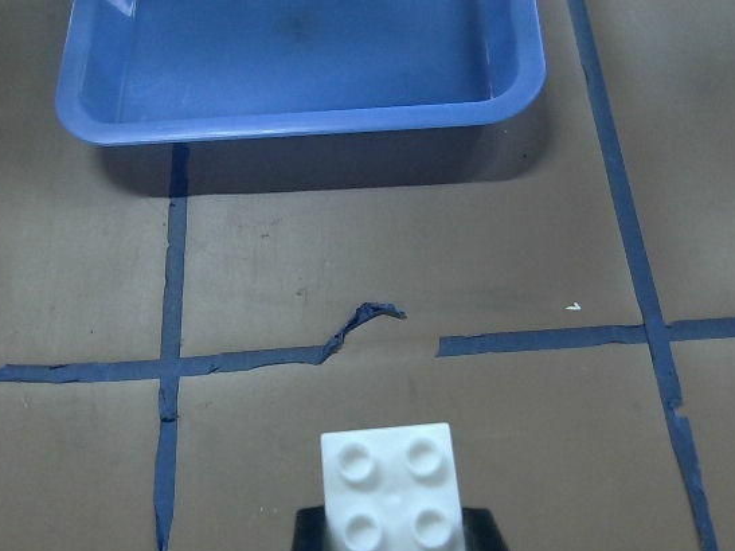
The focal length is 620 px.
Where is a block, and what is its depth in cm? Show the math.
Location: (391, 489)
Opposite edges: (326, 503), (457, 491)
Span in pixels = sqrt((457 - 326)**2 + (503 - 491)**2) = 132 px
Actual span ~ 3.0 cm
Depth = focal length * actual span / span in pixels = 620 * 3.0 / 132 = 14.1 cm
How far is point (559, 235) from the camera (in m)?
0.32
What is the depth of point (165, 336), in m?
0.32
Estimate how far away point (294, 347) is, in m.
0.31
